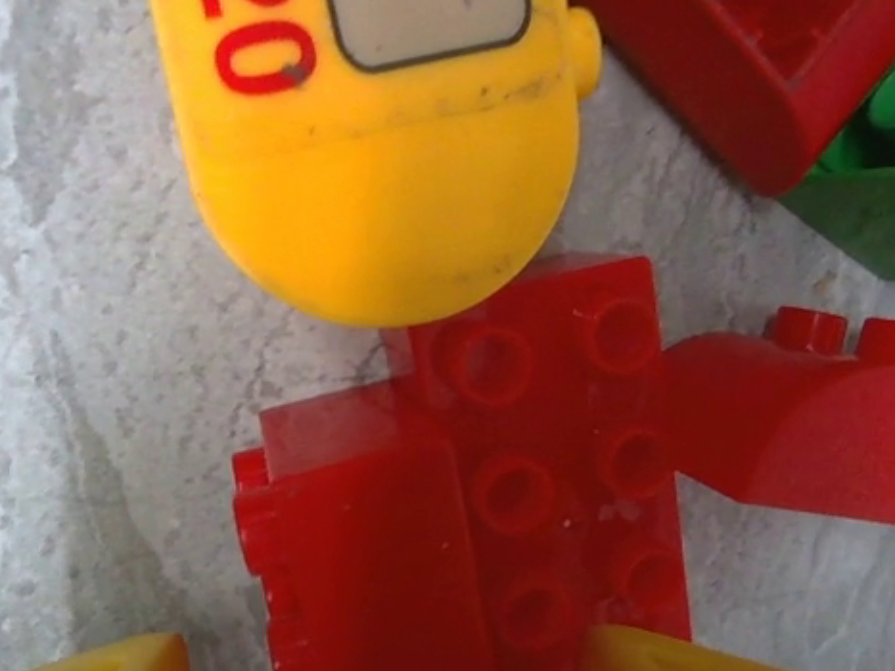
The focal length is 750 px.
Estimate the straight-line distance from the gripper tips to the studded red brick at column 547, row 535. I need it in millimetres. 26 millimetres
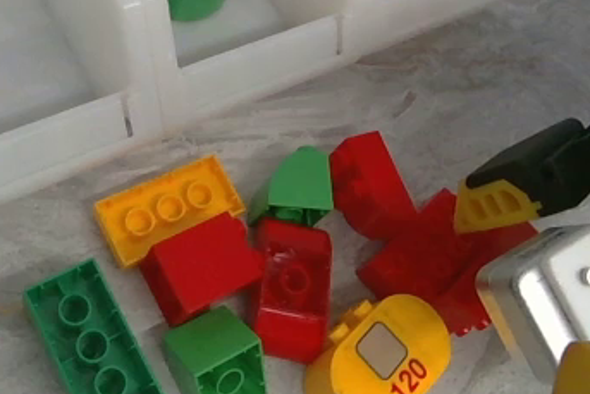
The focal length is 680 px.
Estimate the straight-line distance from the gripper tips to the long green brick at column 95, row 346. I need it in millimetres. 189 millimetres
